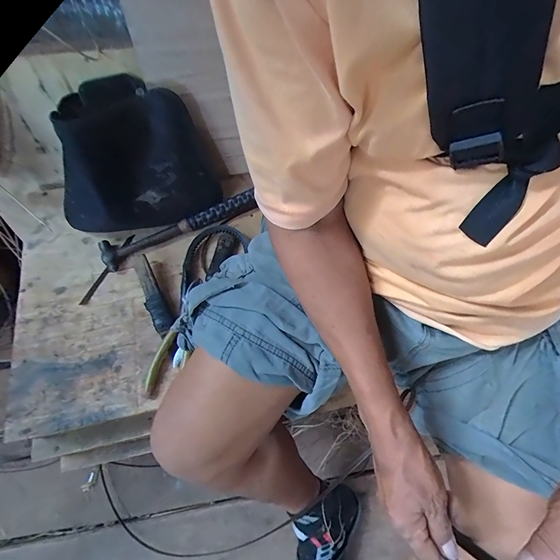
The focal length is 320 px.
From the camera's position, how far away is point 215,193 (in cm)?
53.6

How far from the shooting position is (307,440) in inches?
27.55

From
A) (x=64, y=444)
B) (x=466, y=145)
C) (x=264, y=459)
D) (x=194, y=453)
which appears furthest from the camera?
(x=64, y=444)

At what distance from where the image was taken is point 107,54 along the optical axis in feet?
1.48

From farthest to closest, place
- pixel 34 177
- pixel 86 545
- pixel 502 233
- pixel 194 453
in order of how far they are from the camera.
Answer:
pixel 86 545 → pixel 34 177 → pixel 194 453 → pixel 502 233

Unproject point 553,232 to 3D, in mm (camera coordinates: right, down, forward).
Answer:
(200, -35, 234)

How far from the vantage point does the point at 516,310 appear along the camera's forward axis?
282mm

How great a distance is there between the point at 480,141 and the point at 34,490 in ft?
3.08

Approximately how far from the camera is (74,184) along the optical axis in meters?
0.46

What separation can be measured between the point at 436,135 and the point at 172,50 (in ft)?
1.38

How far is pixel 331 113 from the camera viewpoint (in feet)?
0.69

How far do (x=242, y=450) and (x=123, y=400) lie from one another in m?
0.18

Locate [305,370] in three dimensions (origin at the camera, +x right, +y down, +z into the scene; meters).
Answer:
(0.028, 0.101, 0.356)

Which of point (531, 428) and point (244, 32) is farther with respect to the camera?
point (531, 428)

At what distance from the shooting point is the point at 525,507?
13.39 inches

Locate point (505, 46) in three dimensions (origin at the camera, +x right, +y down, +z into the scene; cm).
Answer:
(11.0, -11.4, 15.5)

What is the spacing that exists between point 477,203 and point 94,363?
1.585 ft

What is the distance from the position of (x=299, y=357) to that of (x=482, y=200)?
0.22 meters

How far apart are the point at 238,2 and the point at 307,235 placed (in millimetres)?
167

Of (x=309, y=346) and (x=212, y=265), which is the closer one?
(x=309, y=346)

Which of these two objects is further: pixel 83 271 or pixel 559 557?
pixel 83 271

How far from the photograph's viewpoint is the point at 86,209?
465mm

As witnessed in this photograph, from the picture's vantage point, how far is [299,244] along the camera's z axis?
0.29m
